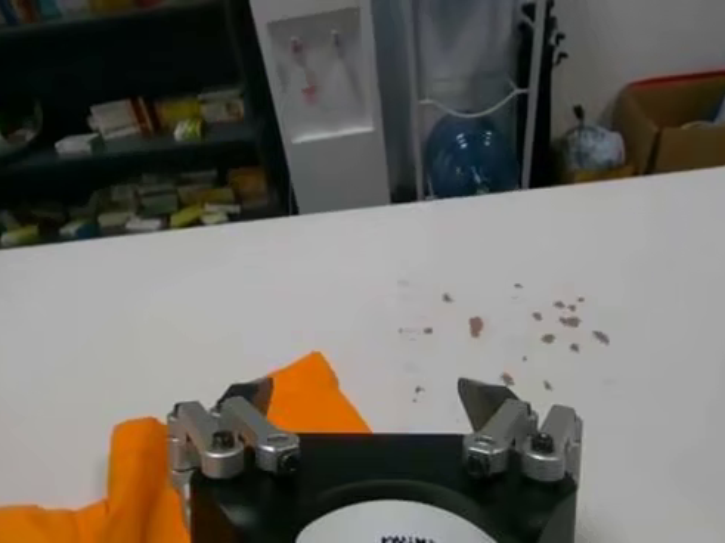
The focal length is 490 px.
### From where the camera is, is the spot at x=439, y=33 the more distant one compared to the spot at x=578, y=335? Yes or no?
Yes.

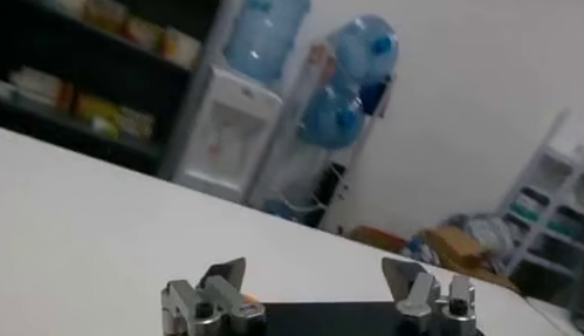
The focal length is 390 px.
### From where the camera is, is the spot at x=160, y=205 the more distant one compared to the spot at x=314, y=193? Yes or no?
No.

